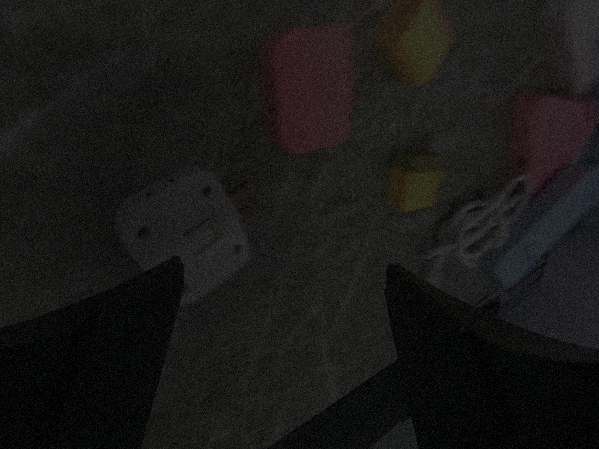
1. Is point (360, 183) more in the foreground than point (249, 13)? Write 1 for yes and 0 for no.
0
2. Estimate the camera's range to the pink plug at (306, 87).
The pink plug at (306, 87) lies at roughly 19.7 cm from the camera.
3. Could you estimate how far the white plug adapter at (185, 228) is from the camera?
The camera is separated from the white plug adapter at (185, 228) by 18.3 cm.
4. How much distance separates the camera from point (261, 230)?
Relative to the camera, point (261, 230) sits at a depth of 23.6 cm.
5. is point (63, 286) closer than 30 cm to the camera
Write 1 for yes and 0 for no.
1
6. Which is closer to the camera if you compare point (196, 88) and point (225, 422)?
Of point (196, 88) and point (225, 422), nearest the camera position is point (196, 88).
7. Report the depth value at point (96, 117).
Along the camera's viewing axis, point (96, 117) is 15.8 cm out.
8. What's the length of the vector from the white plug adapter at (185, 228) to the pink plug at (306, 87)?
Measured point to point, the white plug adapter at (185, 228) and the pink plug at (306, 87) are 9.9 cm apart.
